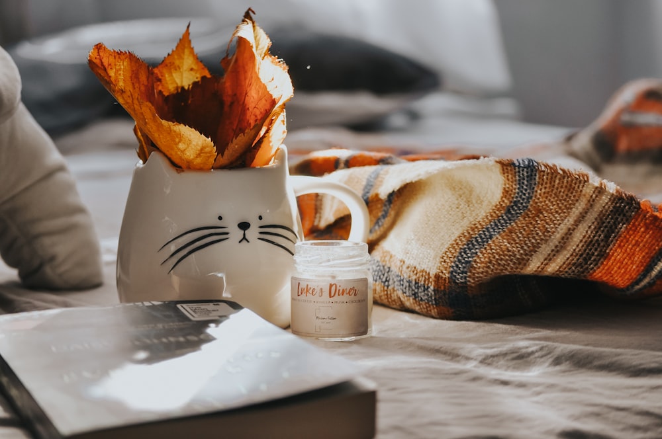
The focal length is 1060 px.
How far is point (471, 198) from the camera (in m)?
0.595
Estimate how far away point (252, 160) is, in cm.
56.6
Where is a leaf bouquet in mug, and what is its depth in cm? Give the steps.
Position in the image: (212, 176)
Opposite edges: (189, 30), (231, 297)
Size in the image = √((231 − 189)² + (297 − 30)²) = 270 px
True size ≈ 14.1 cm
Depth = focal length × true size ÷ size in the image = 1060 × 14.1 ÷ 270 = 55.4 cm
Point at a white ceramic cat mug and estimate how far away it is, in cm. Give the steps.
Position in the image: (218, 233)
Opposite edges: (118, 245), (367, 217)
Size in the image = √((367 − 118)² + (245 − 217)²) = 251 px
True size ≈ 13.0 cm
Depth = focal length × true size ÷ size in the image = 1060 × 13.0 ÷ 251 = 54.9 cm
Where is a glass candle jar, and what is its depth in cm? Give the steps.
Position in the image: (331, 289)
Opposite edges: (329, 240), (334, 340)
Size in the image = √((334 − 329)² + (340 − 240)²) = 100 px
True size ≈ 5.1 cm
Depth = focal length × true size ÷ size in the image = 1060 × 5.1 ÷ 100 = 54.1 cm
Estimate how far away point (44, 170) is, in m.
0.668
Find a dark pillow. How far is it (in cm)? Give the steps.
Position in the image: (306, 55)
Opposite edges: (14, 61), (438, 78)
Size in the image = √((438 − 14)² + (78 − 61)²) = 424 px
True size ≈ 49.2 cm
Depth = focal length × true size ÷ size in the image = 1060 × 49.2 ÷ 424 = 123.0 cm
